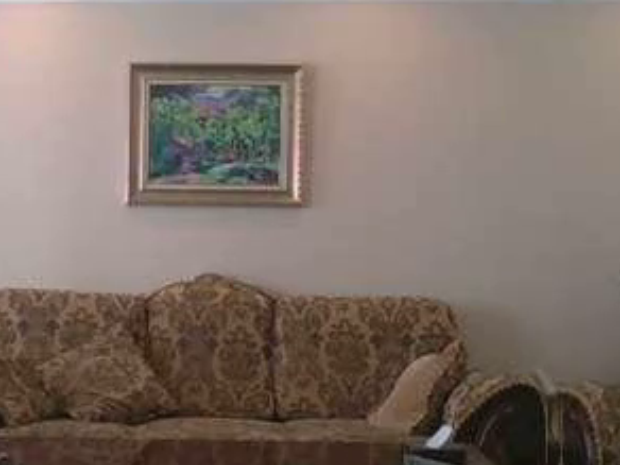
Operator: Report the point-to-point distance between the spot at (251, 85) and the spot at (398, 374). Measure in m. Roughly is fine.
Robot: 1.4
Operator: How far from the camera would you say the spot at (251, 85) is (m)? Roughly is fine.
Robot: 3.9
Operator: Depth estimate for the spot at (402, 149), please. Measure in m. Roughly is fine.
Robot: 3.9
Operator: Between the spot at (94, 230) and the spot at (510, 279), what's the distance (m)? Roughly is fine.
Robot: 1.9
Operator: From where this photo was taken, how far away is the spot at (283, 279) (m)? Roughly is fine.
Robot: 3.8
Operator: Q: distance between the spot at (202, 160) and the spot at (283, 279) (m)? Roughly is fine.
Robot: 0.7
Operator: the depth at the spot at (202, 160) (m)? Roughly is fine.
Robot: 3.8
Operator: Say the depth of the spot at (510, 279). Measure in m. Roughly is fine.
Robot: 3.9
